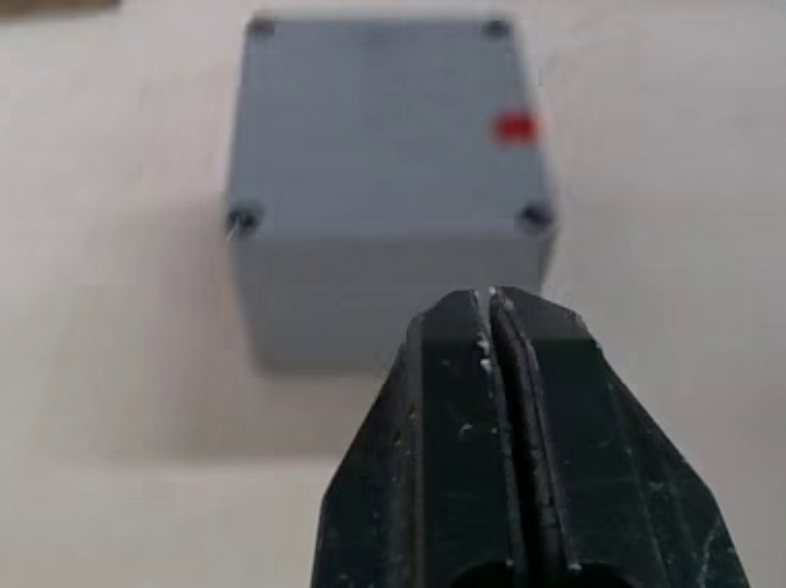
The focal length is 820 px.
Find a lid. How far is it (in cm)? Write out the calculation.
Position in the image: (380, 126)
Opposite edges: (236, 126), (537, 126)
Size in the image = 537 - 236 = 301 px
Physical size ≈ 7.0 cm
Distance from the camera = focal length × physical size / size in the image = 820 × 7.0 / 301 = 19.1 cm
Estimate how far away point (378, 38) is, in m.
0.21
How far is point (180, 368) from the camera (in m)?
0.20
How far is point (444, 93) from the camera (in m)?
0.20
